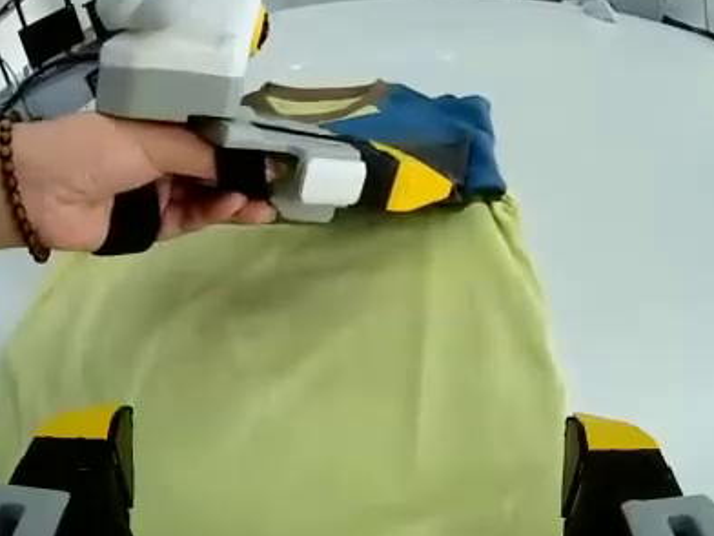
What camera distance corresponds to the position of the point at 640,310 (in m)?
0.168

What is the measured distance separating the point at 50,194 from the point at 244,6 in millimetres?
110

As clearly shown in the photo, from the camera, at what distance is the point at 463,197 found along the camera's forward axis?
9.16 inches

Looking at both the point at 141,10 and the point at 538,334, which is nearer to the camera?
the point at 141,10

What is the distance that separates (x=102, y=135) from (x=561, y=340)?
0.736 ft

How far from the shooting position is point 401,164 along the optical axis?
0.600 ft

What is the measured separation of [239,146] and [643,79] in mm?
542

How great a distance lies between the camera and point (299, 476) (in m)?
0.142

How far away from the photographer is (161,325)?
0.670ft

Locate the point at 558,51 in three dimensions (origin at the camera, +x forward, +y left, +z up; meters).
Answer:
(0.448, -0.304, 0.312)

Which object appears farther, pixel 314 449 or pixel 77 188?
pixel 314 449

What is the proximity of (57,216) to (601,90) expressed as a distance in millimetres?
505

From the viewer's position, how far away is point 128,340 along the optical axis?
7.81 inches

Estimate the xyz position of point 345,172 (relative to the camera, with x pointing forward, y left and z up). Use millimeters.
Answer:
(161, 5, 41)

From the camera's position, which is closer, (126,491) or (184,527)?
(126,491)

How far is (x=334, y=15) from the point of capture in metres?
0.742

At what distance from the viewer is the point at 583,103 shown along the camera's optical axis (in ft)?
1.078

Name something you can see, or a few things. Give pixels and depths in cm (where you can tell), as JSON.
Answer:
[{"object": "desk", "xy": [683, 185]}, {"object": "shirt", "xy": [339, 387], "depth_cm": 16.9}]
